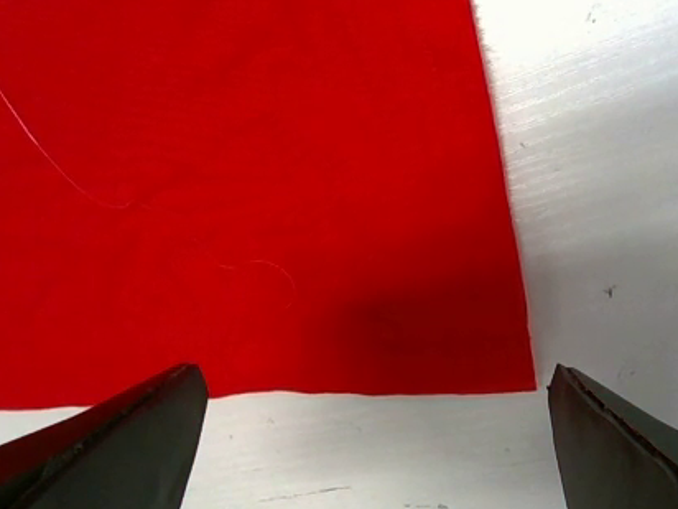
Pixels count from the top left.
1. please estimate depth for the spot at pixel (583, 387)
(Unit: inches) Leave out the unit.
4.8
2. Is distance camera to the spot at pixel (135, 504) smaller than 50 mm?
No
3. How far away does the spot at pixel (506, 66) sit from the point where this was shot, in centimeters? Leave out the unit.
17.3
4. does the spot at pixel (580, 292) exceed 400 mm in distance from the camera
No
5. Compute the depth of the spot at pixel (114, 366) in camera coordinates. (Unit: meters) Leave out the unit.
0.243
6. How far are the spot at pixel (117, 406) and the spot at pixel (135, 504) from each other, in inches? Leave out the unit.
0.7
